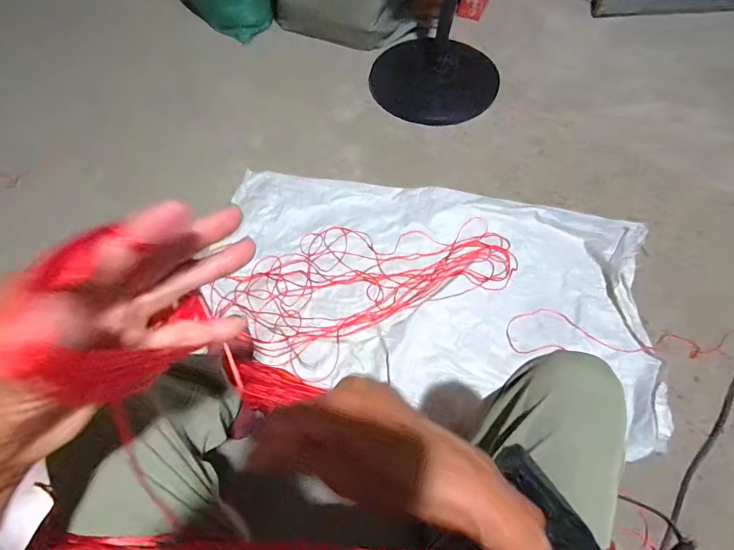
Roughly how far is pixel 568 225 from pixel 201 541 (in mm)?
965

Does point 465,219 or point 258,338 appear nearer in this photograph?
point 258,338

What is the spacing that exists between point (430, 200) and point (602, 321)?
1.545 feet

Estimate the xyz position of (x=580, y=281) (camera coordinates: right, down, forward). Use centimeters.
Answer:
(48.0, 1.6, 92.7)

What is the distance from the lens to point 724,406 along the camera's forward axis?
0.785 metres

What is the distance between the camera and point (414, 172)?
3.864 ft

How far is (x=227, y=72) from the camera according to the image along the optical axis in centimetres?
125.2

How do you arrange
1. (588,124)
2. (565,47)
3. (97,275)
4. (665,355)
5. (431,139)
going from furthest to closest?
(565,47) → (588,124) → (431,139) → (665,355) → (97,275)

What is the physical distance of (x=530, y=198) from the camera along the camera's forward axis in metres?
1.109

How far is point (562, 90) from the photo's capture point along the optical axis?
1.397 metres

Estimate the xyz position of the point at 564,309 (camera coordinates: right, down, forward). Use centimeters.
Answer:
(43.1, 7.6, 90.1)

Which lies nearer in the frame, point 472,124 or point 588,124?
point 472,124

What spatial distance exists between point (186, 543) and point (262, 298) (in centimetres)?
60.3

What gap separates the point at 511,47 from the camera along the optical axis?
146.4 cm

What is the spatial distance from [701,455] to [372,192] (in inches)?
33.79

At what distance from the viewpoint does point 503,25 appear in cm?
146.3

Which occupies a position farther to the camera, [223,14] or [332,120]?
[223,14]

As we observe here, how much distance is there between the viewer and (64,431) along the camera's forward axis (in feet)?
0.669

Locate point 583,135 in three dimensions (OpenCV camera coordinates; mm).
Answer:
(671, -432, 1277)

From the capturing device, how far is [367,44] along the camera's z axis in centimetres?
133.9

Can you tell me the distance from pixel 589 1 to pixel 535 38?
21.4cm

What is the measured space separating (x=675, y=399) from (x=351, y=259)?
726 millimetres

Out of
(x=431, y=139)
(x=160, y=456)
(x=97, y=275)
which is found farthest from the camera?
(x=431, y=139)
